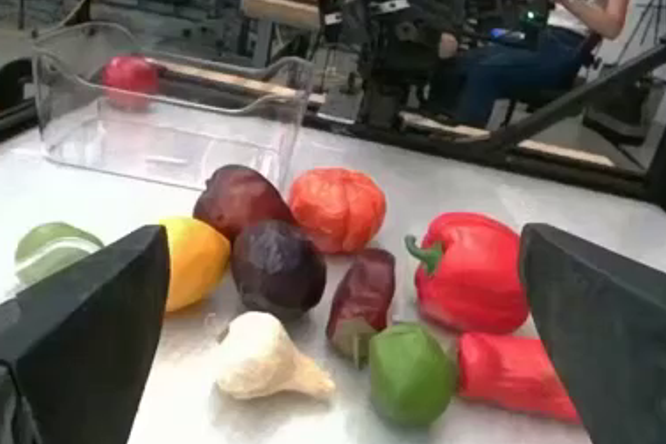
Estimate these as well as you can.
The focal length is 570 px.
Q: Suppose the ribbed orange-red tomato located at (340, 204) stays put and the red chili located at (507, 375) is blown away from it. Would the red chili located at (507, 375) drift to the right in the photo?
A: yes
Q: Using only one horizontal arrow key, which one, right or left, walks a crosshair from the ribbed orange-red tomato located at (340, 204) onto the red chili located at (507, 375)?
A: right
